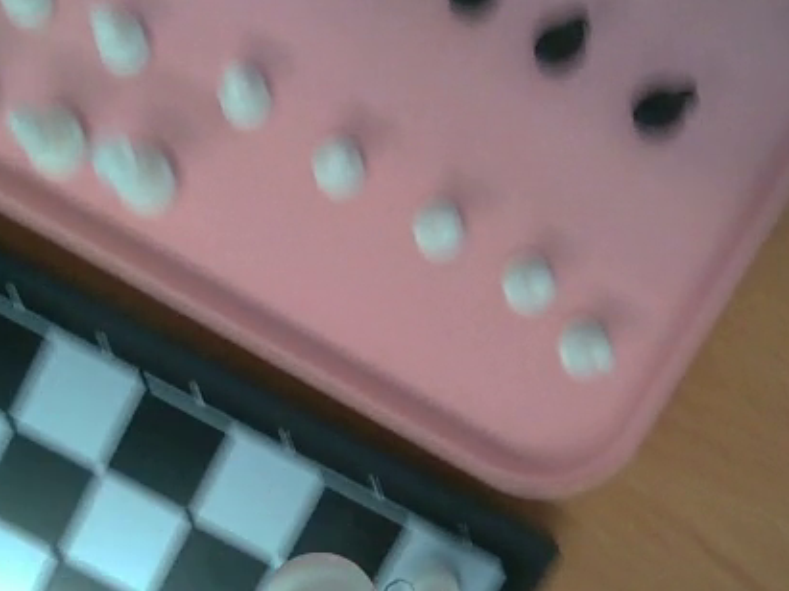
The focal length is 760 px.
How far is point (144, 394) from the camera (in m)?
0.24
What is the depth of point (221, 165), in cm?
24.3
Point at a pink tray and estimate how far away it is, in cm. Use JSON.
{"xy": [647, 223], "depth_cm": 24.1}
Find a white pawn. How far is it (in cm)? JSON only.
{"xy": [50, 135], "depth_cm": 23.8}
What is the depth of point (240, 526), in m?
0.24
